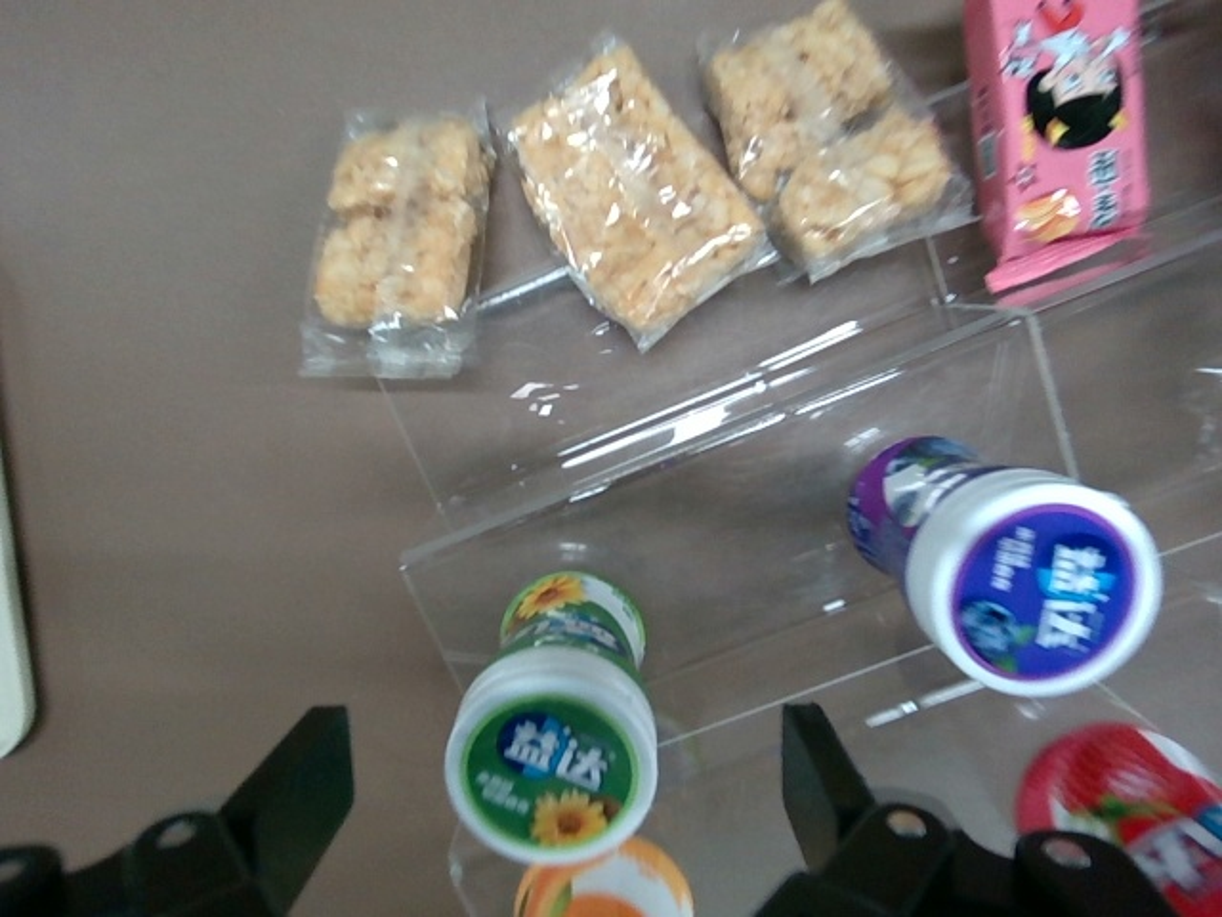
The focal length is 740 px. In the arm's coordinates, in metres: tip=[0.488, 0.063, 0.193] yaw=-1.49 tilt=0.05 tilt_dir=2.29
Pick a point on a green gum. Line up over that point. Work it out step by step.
Green gum: pixel (556, 740)
Spot straight below the gripper: (618, 506)
Error right in the picture ≈ -0.008 m
Error up in the picture ≈ -0.021 m
Picture right, in the arm's axes = (cos(yaw), sin(yaw)) = (cos(-1.49), sin(-1.49)) = (0.081, -0.997)
Picture up, in the arm's axes = (-sin(yaw), cos(yaw)) = (0.997, 0.081)
Move = error right × picture right + error up × picture up = -0.008 × (0.081, -0.997) + (-0.021) × (0.997, 0.081) = (-0.022, 0.006) m
Target = tip + move = (0.488, 0.063) + (-0.022, 0.006) = (0.466, 0.069) m
Distance to move = √((-0.022)² + 0.006²) = 0.023 m
Lined up already (within 0.02 m)? 0.023 ≥ 0.02, so no
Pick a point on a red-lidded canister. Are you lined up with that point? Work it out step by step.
Red-lidded canister: pixel (1129, 805)
Spot straight below the gripper: (618, 506)
Error right in the picture ≈ 0.129 m
Error up in the picture ≈ -0.037 m
Picture right, in the arm's axes = (cos(yaw), sin(yaw)) = (cos(-1.49), sin(-1.49)) = (0.081, -0.997)
Picture up, in the arm's axes = (-sin(yaw), cos(yaw)) = (0.997, 0.081)
Move = error right × picture right + error up × picture up = 0.129 × (0.081, -0.997) + (-0.037) × (0.997, 0.081) = (-0.026, -0.132) m
Target = tip + move = (0.488, 0.063) + (-0.026, -0.132) = (0.462, -0.069) m
Distance to move = √((-0.026)² + (-0.132)²) = 0.135 m
Lined up (within 0.02 m)? 0.135 ≥ 0.02, so no
